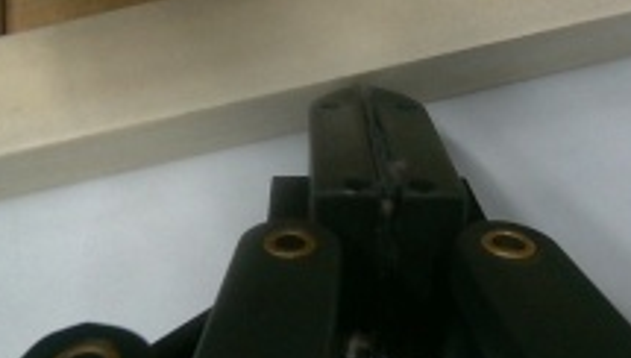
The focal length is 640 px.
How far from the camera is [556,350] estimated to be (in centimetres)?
5.9

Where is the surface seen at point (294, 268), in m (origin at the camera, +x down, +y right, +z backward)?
(0.009, -0.002, -0.070)

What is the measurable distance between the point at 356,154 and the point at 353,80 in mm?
32

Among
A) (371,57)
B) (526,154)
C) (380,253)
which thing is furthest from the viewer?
(526,154)

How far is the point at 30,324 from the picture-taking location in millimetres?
144

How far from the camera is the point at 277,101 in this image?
11.8 centimetres

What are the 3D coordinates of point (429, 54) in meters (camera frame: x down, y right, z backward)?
(-0.022, 0.020, -0.110)

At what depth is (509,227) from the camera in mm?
77

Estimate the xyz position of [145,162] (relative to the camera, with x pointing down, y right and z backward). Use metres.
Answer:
(-0.004, -0.038, -0.142)

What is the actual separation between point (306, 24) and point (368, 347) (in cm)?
6.2

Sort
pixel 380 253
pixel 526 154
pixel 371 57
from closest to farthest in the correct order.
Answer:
pixel 380 253
pixel 371 57
pixel 526 154

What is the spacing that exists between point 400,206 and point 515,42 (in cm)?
6.6

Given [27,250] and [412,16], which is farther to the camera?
[27,250]

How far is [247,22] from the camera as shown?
4.80 inches

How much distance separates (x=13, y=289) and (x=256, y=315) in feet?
0.35

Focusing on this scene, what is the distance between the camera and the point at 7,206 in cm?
15.2

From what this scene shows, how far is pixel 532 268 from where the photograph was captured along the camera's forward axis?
0.231 ft

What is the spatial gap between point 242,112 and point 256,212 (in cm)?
2.5

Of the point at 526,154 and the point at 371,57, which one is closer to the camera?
the point at 371,57

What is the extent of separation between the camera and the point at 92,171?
143 mm

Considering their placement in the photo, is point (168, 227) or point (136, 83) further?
point (168, 227)

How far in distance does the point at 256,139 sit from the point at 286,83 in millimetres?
28

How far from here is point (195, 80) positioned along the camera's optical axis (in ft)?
0.38
